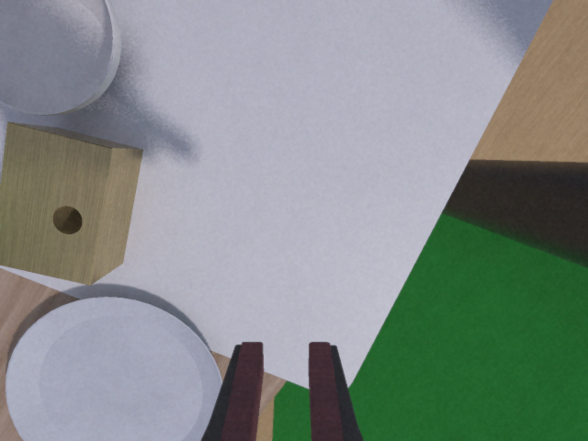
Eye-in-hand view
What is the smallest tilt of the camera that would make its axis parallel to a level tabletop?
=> 80°
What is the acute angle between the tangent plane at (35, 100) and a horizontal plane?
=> 53°
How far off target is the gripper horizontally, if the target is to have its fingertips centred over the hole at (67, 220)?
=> 119 millimetres
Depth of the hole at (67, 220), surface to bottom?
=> 24 millimetres
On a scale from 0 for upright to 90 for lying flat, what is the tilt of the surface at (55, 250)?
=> 90°
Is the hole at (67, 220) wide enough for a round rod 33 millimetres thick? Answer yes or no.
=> no
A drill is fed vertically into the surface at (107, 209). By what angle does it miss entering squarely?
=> 89°
